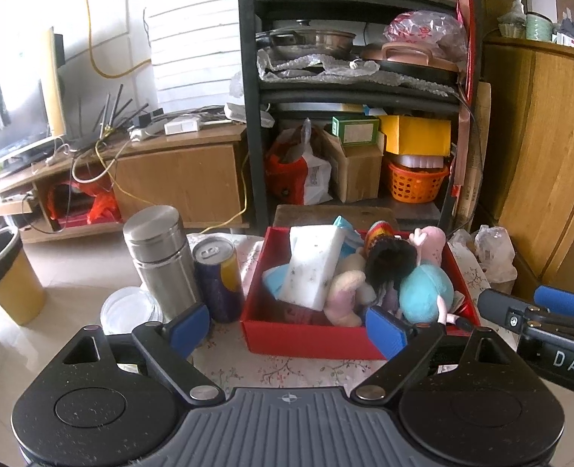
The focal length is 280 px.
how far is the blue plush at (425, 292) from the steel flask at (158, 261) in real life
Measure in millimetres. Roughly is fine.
296 mm
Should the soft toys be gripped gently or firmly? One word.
Gently
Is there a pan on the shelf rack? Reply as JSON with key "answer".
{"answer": "yes"}
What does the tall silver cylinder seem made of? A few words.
Shiny metal
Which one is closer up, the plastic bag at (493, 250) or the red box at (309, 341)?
the red box
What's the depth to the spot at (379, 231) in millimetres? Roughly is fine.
351 mm
